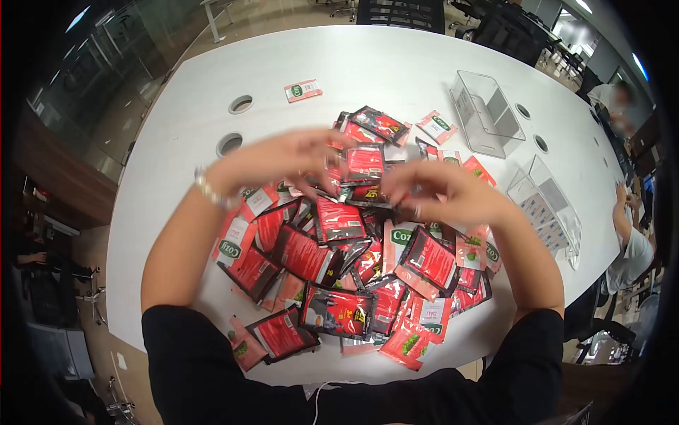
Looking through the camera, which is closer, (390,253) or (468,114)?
(390,253)

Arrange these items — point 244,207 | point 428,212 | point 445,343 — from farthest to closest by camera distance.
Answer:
point 244,207 → point 445,343 → point 428,212

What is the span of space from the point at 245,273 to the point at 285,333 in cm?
10.4

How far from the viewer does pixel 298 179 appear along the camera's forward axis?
0.884ft

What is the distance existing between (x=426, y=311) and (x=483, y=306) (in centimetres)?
11.2

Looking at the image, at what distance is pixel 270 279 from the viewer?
0.935 ft

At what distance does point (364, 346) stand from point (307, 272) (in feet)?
0.443

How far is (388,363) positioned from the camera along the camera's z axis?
24.7 centimetres

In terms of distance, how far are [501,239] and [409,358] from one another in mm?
207

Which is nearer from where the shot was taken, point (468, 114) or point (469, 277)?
point (469, 277)

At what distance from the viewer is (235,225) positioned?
0.319m

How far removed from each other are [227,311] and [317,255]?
170 millimetres

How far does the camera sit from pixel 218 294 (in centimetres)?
28.4

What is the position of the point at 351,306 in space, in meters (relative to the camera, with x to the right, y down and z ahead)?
(0.018, 0.123, 0.266)

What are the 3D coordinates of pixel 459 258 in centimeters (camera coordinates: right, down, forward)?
(18.1, 6.9, 28.1)

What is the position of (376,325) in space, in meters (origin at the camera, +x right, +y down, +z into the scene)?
(0.051, 0.149, 0.257)

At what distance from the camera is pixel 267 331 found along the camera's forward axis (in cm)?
26.5

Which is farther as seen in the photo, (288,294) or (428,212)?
(288,294)

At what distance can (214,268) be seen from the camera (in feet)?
0.978

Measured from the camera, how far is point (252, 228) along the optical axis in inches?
12.31

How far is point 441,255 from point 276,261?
0.773 ft

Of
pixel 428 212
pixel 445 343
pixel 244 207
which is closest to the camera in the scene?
pixel 428 212

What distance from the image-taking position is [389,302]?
269 mm
